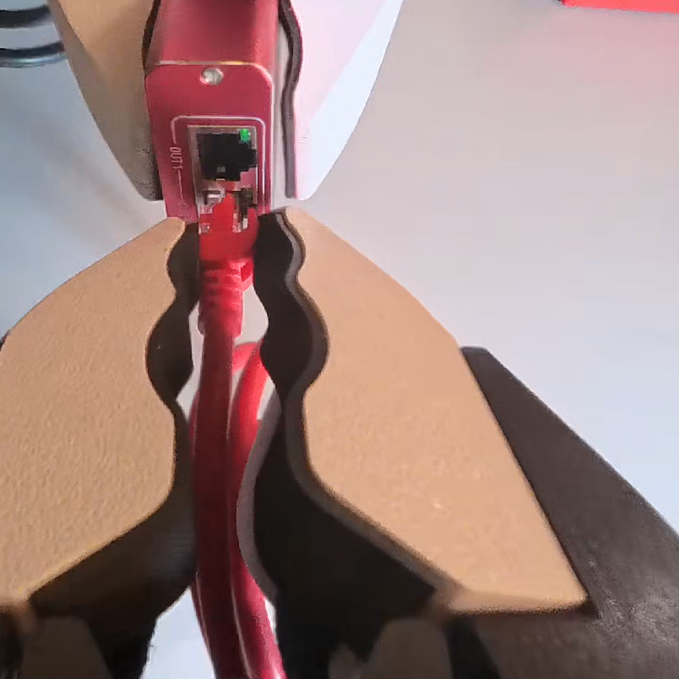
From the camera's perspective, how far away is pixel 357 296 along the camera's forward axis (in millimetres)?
105

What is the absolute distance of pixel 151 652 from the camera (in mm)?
231

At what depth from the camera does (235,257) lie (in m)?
0.13

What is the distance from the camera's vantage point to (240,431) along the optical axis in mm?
127

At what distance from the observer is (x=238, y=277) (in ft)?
0.42

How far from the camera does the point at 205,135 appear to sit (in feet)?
0.40

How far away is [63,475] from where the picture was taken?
7.3 centimetres

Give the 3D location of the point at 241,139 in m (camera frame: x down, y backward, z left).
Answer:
(-0.038, -0.123, 0.019)

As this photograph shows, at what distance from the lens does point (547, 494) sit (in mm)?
80

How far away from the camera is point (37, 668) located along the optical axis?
5.7 cm
